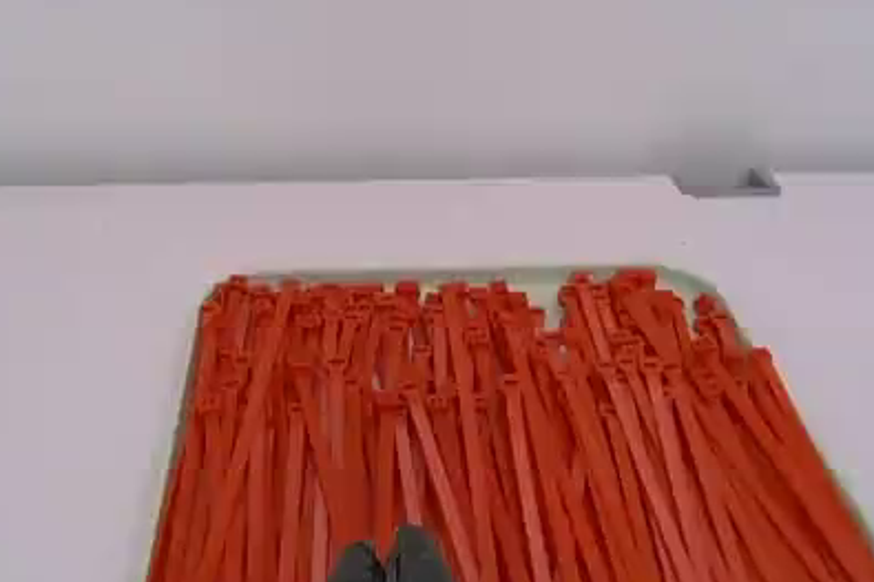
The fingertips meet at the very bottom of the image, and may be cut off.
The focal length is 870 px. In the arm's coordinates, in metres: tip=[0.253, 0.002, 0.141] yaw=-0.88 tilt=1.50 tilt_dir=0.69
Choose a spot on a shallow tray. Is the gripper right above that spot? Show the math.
Shallow tray: pixel (687, 277)
Going straight down, the gripper lands: below the picture
Offset right in the picture ~ 0.161 m
Offset up in the picture ~ 0.324 m
Picture right, in the arm's axes = (cos(yaw), sin(yaw)) = (cos(-0.88), sin(-0.88)) = (0.637, -0.771)
Picture up, in the arm's axes = (-sin(yaw), cos(yaw)) = (0.771, 0.637)
Move = offset right * picture right + offset up * picture up = 0.161 * (0.637, -0.771) + 0.324 * (0.771, 0.637) = (0.352, 0.082) m
Target = tip + move = (0.253, 0.002) + (0.352, 0.082) = (0.605, 0.084) m
Length of the move = sqrt(0.352**2 + 0.082**2) = 0.361 m
Lined up (within 0.02 m)? 0.361 >= 0.02, so no
